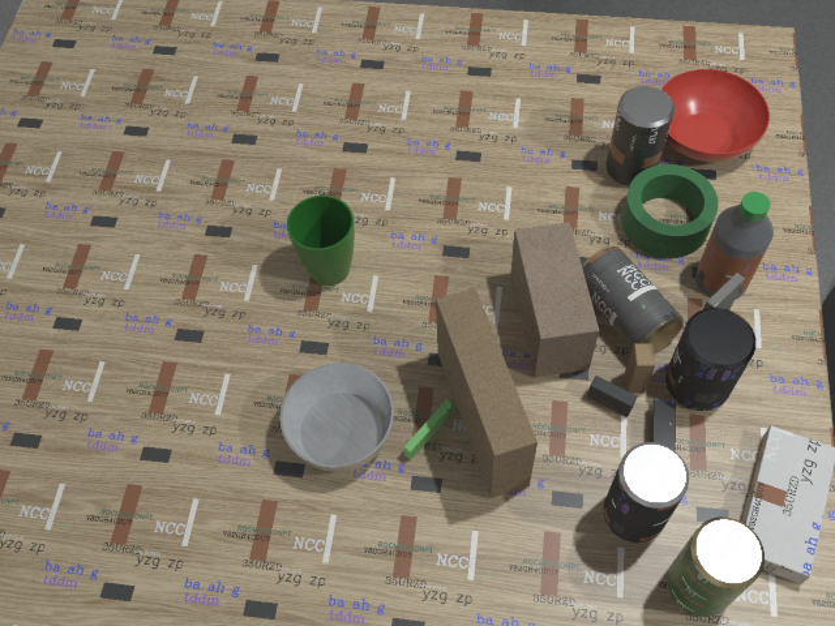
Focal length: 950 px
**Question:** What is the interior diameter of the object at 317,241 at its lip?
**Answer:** 7.2 centimeters

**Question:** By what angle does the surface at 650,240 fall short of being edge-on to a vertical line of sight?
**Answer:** 0 deg

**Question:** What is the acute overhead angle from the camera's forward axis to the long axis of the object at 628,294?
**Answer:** 28 deg

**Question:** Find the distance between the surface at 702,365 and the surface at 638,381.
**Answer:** 9.0 centimeters

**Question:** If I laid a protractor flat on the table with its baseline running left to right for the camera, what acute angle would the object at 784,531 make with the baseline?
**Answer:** 67 deg

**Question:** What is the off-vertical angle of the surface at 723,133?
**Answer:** 89 deg

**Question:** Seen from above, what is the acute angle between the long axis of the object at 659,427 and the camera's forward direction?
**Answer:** 12 deg

